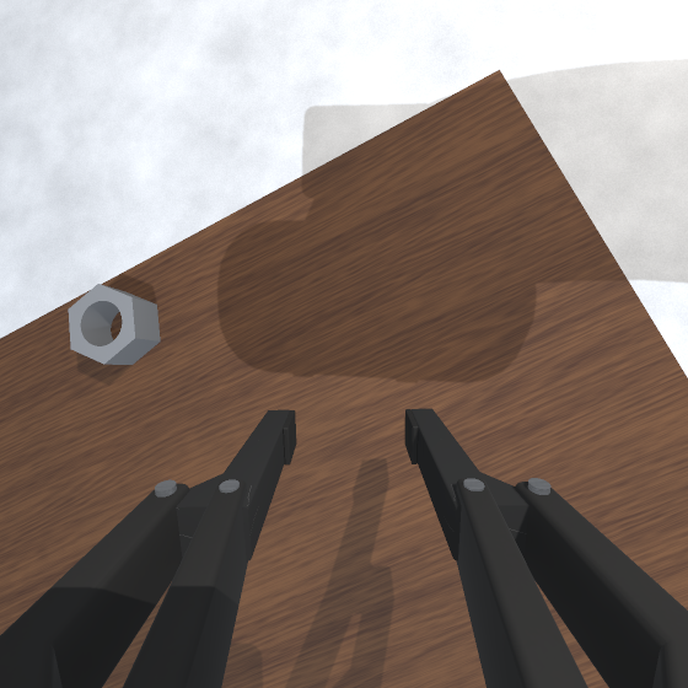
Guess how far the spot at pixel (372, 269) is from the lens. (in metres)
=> 0.189 metres
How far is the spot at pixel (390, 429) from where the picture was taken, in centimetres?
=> 18.1 centimetres
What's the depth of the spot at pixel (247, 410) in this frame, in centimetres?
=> 19.2 centimetres
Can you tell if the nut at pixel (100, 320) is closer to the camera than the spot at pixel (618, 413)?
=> Nope
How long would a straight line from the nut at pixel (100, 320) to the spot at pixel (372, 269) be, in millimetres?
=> 159 millimetres
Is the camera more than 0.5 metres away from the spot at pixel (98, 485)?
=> Nope
